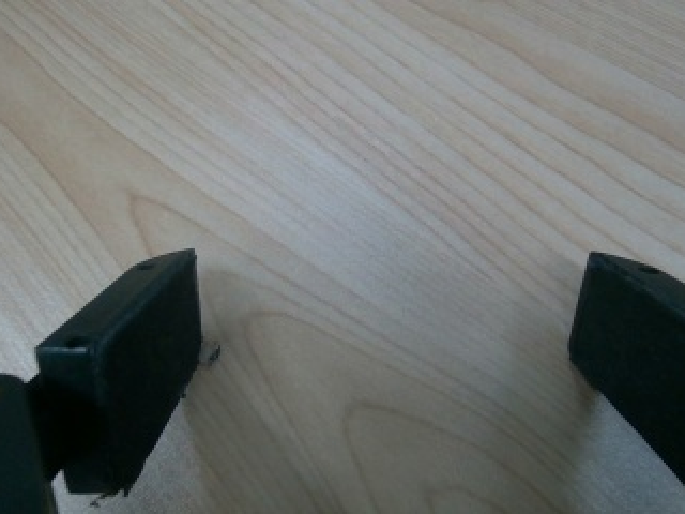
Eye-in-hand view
distance camera the surface at (264, 125)
[A] 21.8 cm [B] 13.4 cm
[B] 13.4 cm
quick q: the surface at (138, 401) farther from cam than the surface at (416, 487)?
[A] Yes [B] No
[B] No
For this image, determine the depth of the surface at (442, 337).
[A] 22.3 cm [B] 10.4 cm
[B] 10.4 cm
How far is the surface at (416, 487) from the surface at (264, 125)?
[A] 10.0 cm [B] 1.4 cm [C] 5.3 cm [D] 2.8 cm
[A] 10.0 cm
Can you estimate how far the surface at (142, 133) is from the surface at (442, 337)?
[A] 25.5 cm [B] 6.2 cm [C] 10.0 cm [D] 16.0 cm
[C] 10.0 cm
